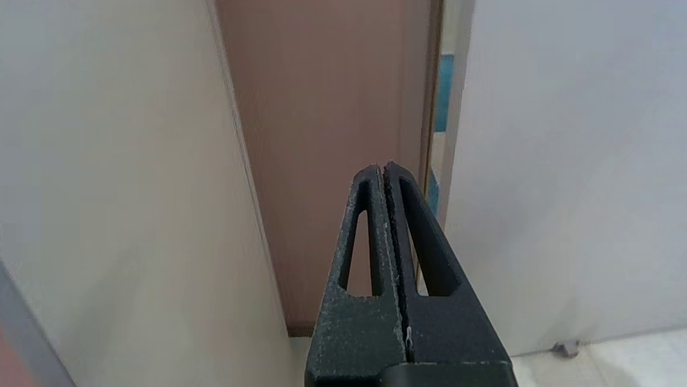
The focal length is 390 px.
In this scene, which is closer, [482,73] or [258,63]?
[482,73]

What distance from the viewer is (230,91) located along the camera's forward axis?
538mm

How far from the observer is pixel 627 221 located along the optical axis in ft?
2.07

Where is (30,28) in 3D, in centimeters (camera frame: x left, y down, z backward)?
(15.7, -8.2, -19.5)

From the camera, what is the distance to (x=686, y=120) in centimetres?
52.6

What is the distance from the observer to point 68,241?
0.21 m

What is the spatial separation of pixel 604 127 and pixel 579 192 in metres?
0.11

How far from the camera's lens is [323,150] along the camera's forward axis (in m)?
0.71

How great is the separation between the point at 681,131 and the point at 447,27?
361mm

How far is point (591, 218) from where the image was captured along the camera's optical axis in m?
0.62

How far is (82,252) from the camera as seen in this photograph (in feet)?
0.74

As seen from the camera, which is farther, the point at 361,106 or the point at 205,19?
the point at 361,106

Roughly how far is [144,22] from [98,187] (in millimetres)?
147

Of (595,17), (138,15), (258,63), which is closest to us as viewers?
(138,15)

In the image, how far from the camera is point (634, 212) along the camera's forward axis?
620 mm

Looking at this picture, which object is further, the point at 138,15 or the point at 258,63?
the point at 258,63

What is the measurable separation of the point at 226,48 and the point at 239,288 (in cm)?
36.0

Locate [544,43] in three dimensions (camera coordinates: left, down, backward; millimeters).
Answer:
(-239, -178, -457)

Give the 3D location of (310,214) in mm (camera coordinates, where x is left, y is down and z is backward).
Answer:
(66, 41, -793)

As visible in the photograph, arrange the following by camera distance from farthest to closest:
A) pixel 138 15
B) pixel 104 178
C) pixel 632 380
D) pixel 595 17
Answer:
pixel 632 380 → pixel 595 17 → pixel 138 15 → pixel 104 178

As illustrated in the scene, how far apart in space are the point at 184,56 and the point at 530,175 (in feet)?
1.58

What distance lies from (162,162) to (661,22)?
22.34 inches

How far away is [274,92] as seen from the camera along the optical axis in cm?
63.7
